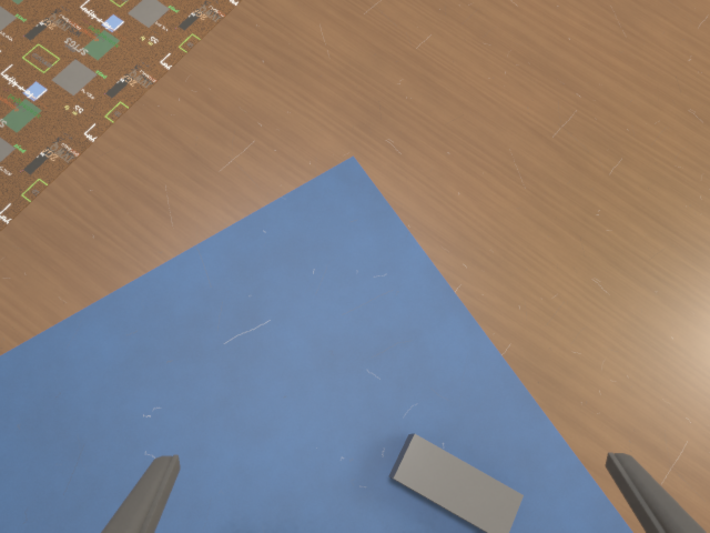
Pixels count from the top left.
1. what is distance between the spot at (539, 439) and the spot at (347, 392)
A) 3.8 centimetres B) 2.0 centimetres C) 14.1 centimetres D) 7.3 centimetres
C
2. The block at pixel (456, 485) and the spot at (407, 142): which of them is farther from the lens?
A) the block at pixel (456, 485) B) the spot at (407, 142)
B
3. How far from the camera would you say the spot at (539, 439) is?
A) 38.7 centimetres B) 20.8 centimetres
A
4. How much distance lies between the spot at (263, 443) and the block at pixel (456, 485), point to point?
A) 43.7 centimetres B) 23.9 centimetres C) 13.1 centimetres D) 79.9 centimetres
C
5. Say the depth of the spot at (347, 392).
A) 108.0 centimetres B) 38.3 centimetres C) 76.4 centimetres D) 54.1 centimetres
B
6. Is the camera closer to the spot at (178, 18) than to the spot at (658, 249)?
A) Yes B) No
B
